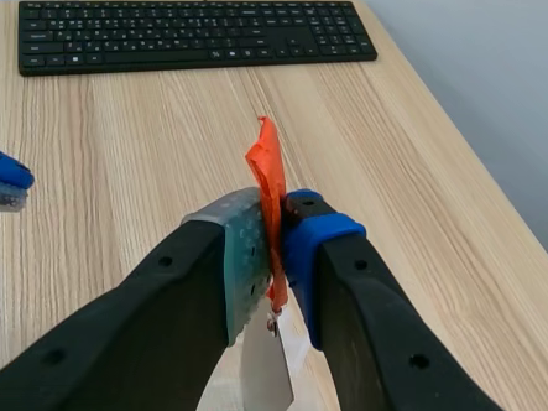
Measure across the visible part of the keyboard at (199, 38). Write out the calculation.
Physical size: about 40.9 cm
Opposite edges: (19, 38), (369, 38)
Size in pixels = 369 - 19 = 350 px
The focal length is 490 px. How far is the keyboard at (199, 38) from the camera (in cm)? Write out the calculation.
Distance from the camera = focal length * physical size / size in pixels = 490 * 40.9 / 350 = 57.3 cm
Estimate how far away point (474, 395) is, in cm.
6.1
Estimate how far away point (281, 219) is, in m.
0.123
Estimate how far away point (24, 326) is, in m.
0.348
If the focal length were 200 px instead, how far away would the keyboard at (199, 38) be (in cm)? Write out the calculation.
Distance from the camera = focal length * physical size / size in pixels = 200 * 40.9 / 350 = 23.4 cm
